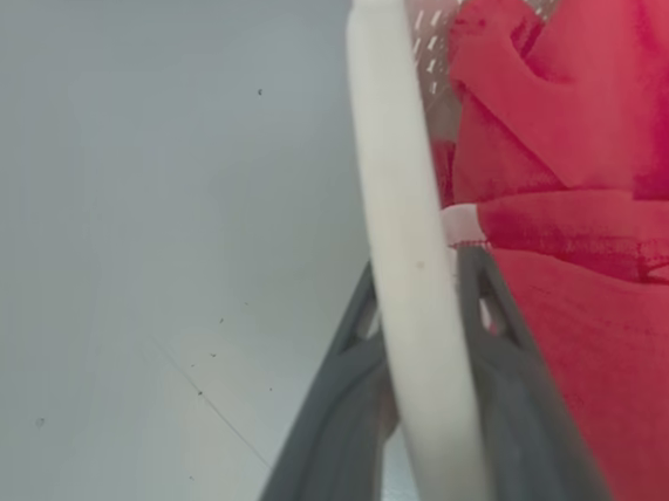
The spot at pixel x=182, y=53 appears at a camera distance of 0.272 metres.
The spot at pixel x=528, y=0 appears at a camera distance of 0.181 metres.
Going straight from the spot at pixel x=222, y=340 to the spot at pixel x=60, y=452 covers 0.082 metres.
The spot at pixel x=222, y=112 appears at a camera distance of 0.268 metres.
